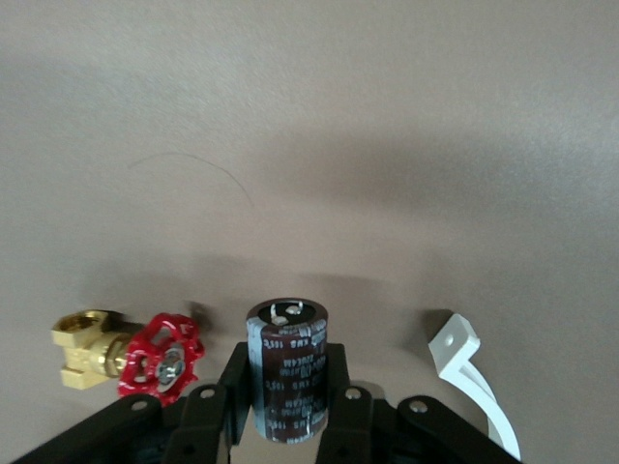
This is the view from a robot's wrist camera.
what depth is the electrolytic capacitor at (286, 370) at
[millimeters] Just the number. 128
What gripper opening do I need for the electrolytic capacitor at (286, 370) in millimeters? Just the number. 27
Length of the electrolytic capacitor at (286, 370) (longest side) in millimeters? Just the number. 52
